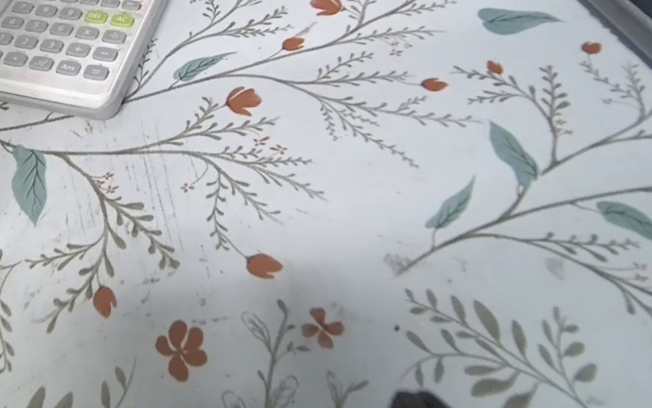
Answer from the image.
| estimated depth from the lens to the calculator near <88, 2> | 0.250 meters |
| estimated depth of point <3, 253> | 0.188 meters |
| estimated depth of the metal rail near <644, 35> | 0.303 meters |
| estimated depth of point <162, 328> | 0.187 meters |
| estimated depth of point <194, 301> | 0.194 meters |
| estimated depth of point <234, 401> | 0.180 meters |
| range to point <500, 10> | 0.297 meters |
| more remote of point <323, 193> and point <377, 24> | point <377, 24> |
